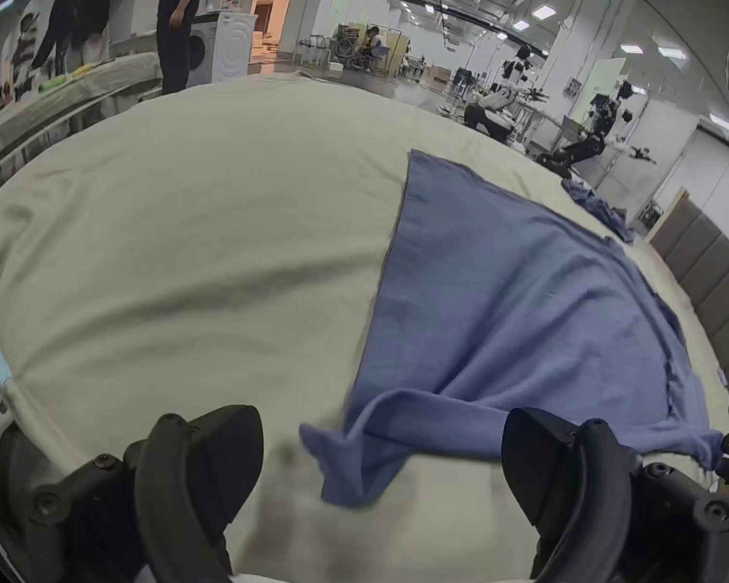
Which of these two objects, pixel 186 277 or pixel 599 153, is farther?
pixel 599 153

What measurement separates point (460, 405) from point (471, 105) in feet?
14.205

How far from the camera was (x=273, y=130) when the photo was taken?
1.112 ft

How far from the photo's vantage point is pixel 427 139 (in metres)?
0.499

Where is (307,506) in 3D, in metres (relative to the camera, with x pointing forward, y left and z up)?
(0.094, 0.027, -0.094)

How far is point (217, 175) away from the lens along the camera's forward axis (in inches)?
9.12

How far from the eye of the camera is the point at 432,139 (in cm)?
51.1

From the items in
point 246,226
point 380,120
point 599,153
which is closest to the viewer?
point 246,226

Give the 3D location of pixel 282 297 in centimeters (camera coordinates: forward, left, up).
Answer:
(16.3, 5.0, -0.4)

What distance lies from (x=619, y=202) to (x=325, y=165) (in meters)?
3.519

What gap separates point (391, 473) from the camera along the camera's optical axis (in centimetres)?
11.2

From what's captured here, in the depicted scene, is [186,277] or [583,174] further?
[583,174]

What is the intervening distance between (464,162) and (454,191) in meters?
0.174

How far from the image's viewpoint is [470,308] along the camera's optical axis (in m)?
0.199

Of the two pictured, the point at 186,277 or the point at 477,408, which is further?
the point at 186,277

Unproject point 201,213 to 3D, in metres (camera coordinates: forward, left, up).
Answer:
(0.191, 0.133, 0.062)

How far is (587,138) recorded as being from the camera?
5.707ft

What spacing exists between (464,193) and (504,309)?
209 mm

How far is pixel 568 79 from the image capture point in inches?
130.64

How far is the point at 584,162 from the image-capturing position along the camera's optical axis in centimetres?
280.9

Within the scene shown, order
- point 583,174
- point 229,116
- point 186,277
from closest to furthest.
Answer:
point 186,277 < point 229,116 < point 583,174

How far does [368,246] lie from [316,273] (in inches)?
2.10

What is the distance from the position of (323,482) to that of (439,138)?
646 millimetres
